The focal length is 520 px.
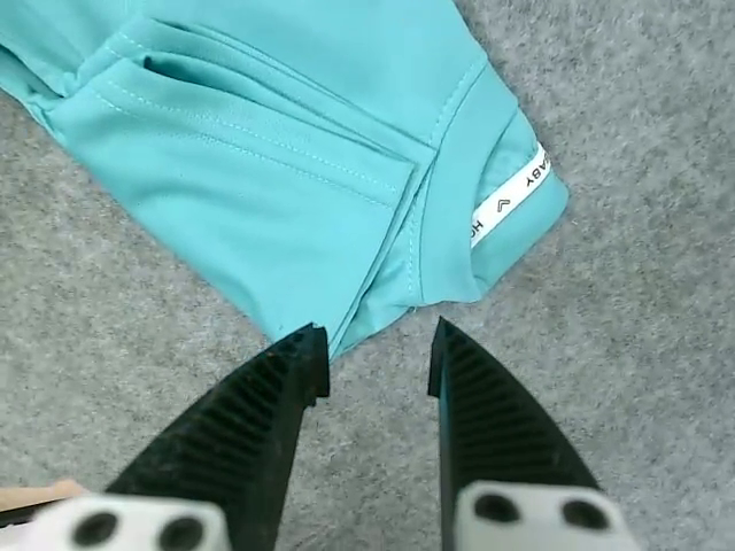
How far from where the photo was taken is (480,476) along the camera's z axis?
0.273ft

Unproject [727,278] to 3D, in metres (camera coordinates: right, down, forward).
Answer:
(0.156, 0.004, 0.222)

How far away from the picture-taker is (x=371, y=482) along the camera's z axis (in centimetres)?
26.2

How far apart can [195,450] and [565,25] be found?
0.18 metres

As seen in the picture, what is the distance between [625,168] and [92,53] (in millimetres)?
203

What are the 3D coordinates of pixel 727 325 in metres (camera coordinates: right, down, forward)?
(0.162, 0.025, 0.231)

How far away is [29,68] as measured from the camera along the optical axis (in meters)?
0.19

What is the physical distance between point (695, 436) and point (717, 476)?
1.27 inches

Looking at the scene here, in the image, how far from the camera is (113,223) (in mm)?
211

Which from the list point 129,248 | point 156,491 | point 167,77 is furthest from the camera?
point 129,248

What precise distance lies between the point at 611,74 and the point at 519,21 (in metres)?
0.04

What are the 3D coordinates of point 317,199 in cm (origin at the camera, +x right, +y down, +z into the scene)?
(-1.6, -2.5, 18.9)

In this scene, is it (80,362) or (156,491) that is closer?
(156,491)

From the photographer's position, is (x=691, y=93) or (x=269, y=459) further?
(x=691, y=93)

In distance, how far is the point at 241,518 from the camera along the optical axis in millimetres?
78

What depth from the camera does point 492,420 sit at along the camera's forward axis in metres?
0.10

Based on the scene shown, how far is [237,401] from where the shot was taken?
0.10m

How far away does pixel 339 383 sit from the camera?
0.24 m

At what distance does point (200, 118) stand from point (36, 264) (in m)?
0.10

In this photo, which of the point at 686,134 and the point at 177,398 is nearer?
the point at 686,134

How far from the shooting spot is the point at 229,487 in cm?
8.2

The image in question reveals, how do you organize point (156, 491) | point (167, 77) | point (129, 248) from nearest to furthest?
point (156, 491) < point (167, 77) < point (129, 248)

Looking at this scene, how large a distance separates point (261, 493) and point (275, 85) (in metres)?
0.15
